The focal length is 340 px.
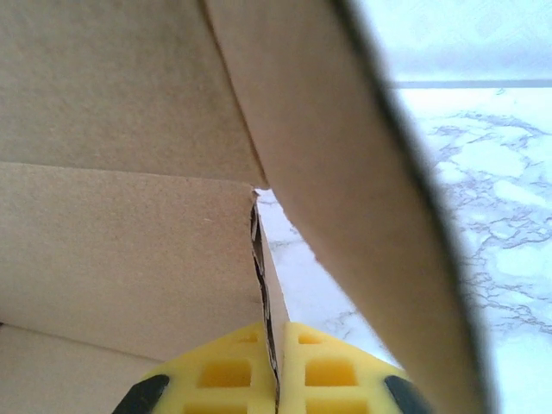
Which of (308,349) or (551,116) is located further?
(551,116)

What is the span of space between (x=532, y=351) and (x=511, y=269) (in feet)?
0.192

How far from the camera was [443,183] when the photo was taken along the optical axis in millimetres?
307

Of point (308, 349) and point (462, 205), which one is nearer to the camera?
point (308, 349)

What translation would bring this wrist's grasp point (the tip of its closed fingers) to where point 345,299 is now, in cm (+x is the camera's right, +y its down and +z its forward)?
(5.3, 3.4, 17.0)

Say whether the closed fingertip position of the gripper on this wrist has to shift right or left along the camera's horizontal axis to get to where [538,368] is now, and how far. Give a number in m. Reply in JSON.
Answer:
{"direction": "right", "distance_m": 0.168}

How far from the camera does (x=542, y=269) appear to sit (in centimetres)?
24.9

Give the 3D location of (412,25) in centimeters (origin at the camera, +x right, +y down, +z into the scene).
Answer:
(14.7, -19.8, 36.1)

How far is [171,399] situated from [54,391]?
0.884ft

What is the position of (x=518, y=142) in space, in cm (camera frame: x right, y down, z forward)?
(22.9, -6.3, 31.7)

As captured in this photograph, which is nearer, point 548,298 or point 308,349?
point 308,349

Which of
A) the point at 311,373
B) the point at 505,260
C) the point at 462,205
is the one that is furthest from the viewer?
the point at 462,205

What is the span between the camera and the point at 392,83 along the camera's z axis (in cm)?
40.3

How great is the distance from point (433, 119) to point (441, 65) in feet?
0.281

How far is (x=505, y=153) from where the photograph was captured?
31.3cm

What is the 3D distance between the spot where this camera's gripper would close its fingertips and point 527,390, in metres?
0.210

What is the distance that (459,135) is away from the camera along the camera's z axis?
335 millimetres

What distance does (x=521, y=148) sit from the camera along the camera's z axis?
31.3 centimetres

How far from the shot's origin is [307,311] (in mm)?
264

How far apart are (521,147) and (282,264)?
24.8 centimetres

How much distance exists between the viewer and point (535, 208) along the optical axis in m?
0.277

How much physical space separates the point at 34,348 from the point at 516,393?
13.92 inches

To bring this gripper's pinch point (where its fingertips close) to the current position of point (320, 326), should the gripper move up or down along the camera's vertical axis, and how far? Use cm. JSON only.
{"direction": "down", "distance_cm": 5.2}

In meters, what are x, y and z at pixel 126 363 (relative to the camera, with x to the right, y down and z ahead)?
(-0.113, 0.117, 0.256)

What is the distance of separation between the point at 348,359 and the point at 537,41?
431 millimetres

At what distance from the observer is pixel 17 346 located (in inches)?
10.98

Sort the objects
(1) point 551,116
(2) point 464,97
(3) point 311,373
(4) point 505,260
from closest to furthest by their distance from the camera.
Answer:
(3) point 311,373 → (4) point 505,260 → (1) point 551,116 → (2) point 464,97
